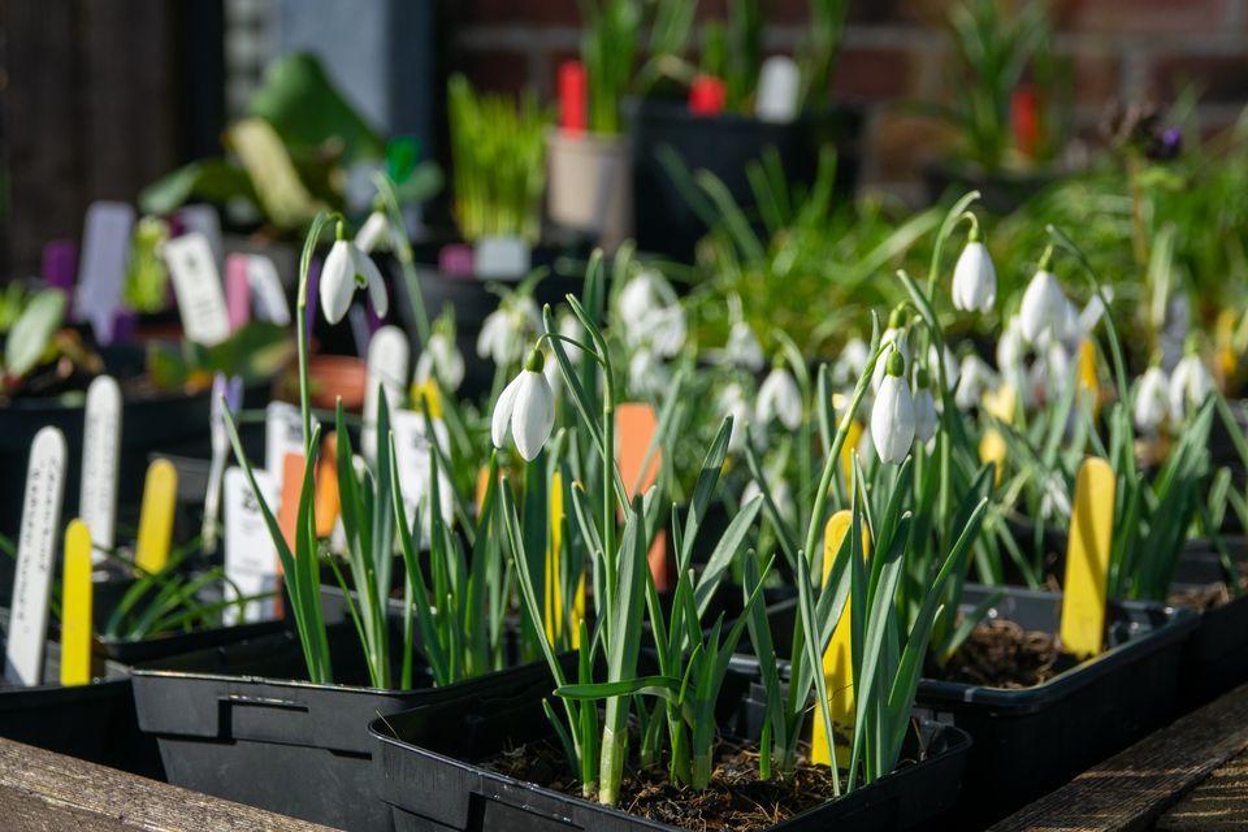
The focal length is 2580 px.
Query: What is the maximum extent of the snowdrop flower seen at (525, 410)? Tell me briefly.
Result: The actual length of the snowdrop flower seen at (525, 410) is close to 4 centimeters.
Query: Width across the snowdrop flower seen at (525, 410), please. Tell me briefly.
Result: The width of the snowdrop flower seen at (525, 410) is 2 centimeters.
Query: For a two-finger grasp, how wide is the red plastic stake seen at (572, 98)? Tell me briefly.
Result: Measured across, the red plastic stake seen at (572, 98) comes to 2 centimeters.
